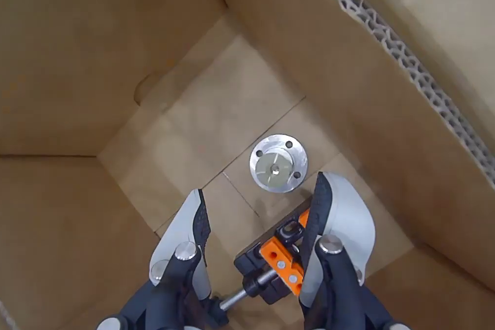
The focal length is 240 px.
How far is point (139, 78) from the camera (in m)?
0.226
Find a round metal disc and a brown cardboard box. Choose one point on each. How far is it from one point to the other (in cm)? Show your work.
Round metal disc: pixel (279, 163), depth ≈ 22.6 cm
Brown cardboard box: pixel (172, 15), depth ≈ 19.2 cm
Gap across the image ≈ 15.4 cm
Depth gap = 22.6 − 19.2 = 3.4 cm
Total distance = √(gap across the image² + depth gap²) = √(15.4² + 3.4²) = 15.8 cm
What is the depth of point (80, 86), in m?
0.187
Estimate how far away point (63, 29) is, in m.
0.141
